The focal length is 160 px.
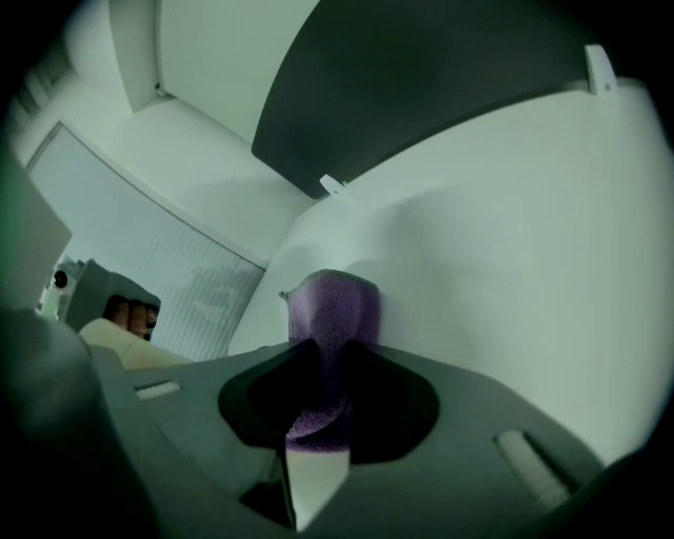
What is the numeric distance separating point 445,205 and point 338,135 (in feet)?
0.795

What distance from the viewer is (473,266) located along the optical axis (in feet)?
0.309

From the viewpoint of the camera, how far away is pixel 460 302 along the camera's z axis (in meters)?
0.091

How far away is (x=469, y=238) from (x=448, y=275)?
0.036m

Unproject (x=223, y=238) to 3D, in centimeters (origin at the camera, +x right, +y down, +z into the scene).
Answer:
(-43.1, -10.6, 54.1)

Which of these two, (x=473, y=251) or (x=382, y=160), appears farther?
(x=382, y=160)

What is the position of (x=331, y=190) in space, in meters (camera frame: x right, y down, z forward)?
(-0.010, -0.197, 0.390)

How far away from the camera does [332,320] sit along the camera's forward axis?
103 millimetres

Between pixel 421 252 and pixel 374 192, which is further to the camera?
pixel 374 192

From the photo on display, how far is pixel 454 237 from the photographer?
0.380 ft

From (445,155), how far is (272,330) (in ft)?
1.311

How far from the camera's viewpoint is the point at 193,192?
1.515ft

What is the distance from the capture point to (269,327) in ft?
0.986

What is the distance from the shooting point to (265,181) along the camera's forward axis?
0.621 meters

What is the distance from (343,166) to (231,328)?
67.0 cm

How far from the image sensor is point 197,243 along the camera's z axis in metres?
0.493

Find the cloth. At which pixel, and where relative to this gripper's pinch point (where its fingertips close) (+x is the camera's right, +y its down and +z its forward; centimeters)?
(332, 317), offset (0.5, -1.8, -0.3)

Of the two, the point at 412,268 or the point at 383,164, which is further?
the point at 383,164
